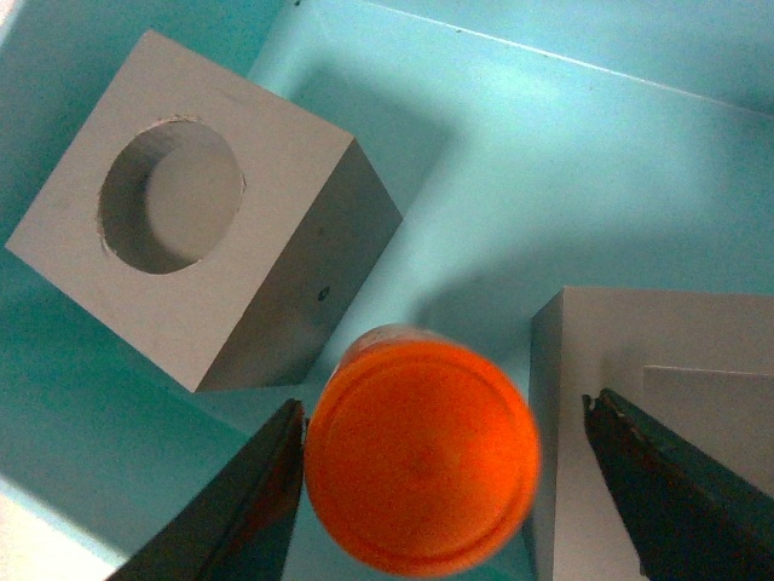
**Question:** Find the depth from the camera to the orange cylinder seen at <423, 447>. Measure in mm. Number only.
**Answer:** 86

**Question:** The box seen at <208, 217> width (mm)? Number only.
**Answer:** 115

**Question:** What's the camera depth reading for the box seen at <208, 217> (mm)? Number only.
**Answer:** 159

